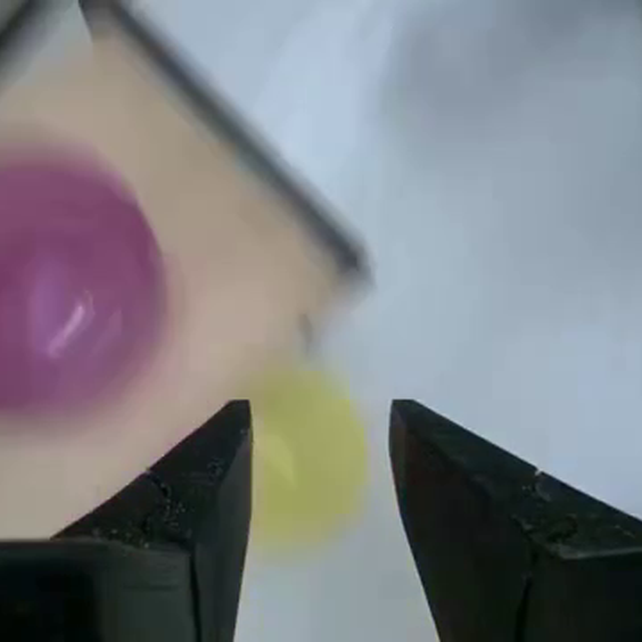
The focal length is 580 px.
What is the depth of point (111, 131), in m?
0.305
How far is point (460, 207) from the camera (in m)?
0.502
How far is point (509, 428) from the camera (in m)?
0.463
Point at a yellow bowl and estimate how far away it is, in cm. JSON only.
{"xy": [309, 448], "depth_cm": 48.3}
